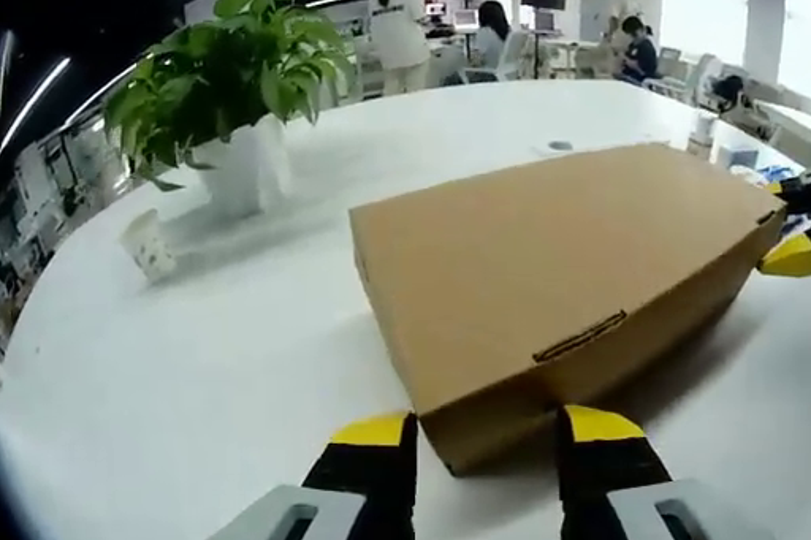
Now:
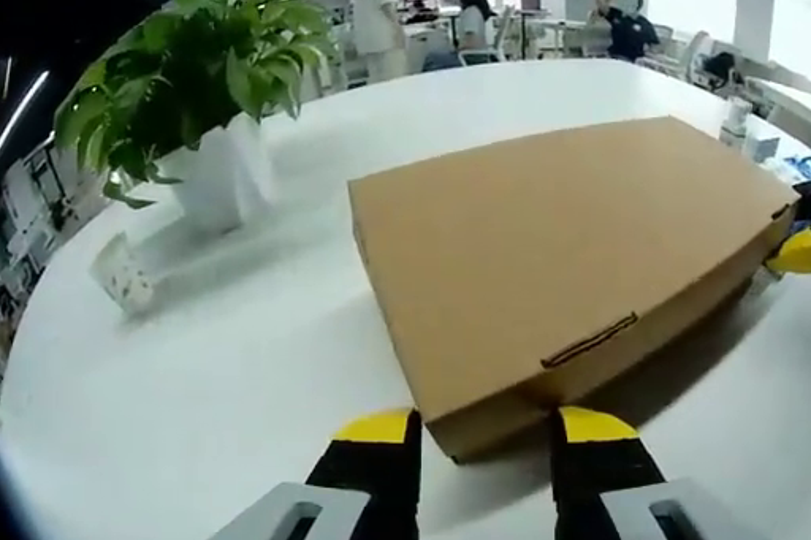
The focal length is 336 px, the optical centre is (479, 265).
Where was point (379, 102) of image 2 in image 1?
[392, 115]
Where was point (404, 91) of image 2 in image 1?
[416, 105]
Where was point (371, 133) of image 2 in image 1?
[379, 141]
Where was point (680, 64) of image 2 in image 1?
[686, 86]
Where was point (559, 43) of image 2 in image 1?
[571, 63]
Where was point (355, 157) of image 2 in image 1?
[364, 161]
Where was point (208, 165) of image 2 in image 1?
[235, 157]
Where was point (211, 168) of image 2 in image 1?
[237, 160]
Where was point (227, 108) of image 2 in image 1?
[256, 109]
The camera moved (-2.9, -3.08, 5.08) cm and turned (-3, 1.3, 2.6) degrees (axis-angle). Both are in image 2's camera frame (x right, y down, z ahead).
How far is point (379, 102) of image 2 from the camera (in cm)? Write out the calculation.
Same point in image 1: (392, 115)
Lens distortion: too large to triangulate
Depth ~ 63.2 cm
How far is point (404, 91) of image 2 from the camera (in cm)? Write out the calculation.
Same point in image 1: (416, 105)
Lens distortion: too large to triangulate
Depth ~ 68.6 cm
